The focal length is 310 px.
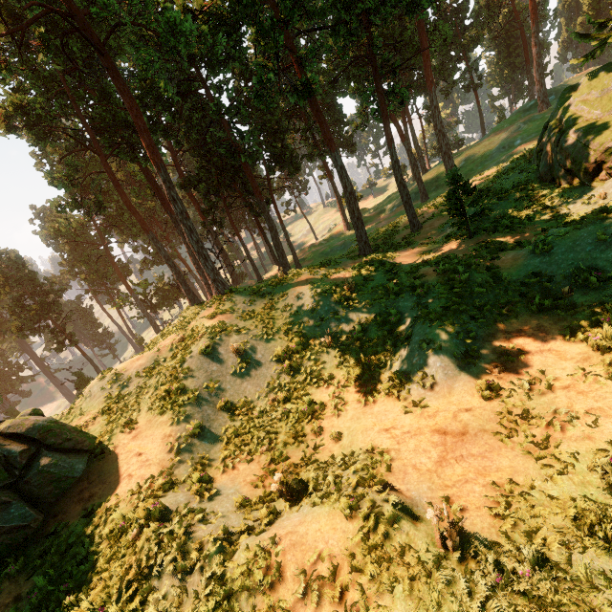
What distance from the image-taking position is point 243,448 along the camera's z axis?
10.5 meters

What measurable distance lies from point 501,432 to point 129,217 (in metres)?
55.5

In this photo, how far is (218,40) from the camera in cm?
1439

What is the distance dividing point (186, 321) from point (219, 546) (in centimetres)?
1404

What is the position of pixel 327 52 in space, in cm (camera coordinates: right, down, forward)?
(126, -1491, 1797)

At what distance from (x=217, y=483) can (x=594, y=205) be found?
17.0 metres

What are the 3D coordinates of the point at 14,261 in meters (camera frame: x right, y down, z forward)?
(-41.13, -6.28, 43.22)

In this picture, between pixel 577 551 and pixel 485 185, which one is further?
pixel 485 185

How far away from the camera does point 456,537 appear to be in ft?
15.5

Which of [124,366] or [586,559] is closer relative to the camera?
[586,559]

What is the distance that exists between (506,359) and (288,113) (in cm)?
4343

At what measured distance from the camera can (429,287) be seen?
11844 millimetres

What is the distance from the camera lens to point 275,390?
12547 mm

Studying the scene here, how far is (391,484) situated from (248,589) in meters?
3.35

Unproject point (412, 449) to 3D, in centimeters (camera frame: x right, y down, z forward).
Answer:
(257, 347, 738)

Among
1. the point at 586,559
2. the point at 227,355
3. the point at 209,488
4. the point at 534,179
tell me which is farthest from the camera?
the point at 534,179

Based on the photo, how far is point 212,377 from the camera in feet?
44.1

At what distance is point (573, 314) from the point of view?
8477mm

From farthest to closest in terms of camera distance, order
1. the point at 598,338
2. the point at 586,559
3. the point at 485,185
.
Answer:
1. the point at 485,185
2. the point at 598,338
3. the point at 586,559

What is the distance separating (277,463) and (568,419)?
7.39 meters

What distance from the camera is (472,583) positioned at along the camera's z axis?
432cm

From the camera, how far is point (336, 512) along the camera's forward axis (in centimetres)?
622

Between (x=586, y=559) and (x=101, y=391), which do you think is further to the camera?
(x=101, y=391)
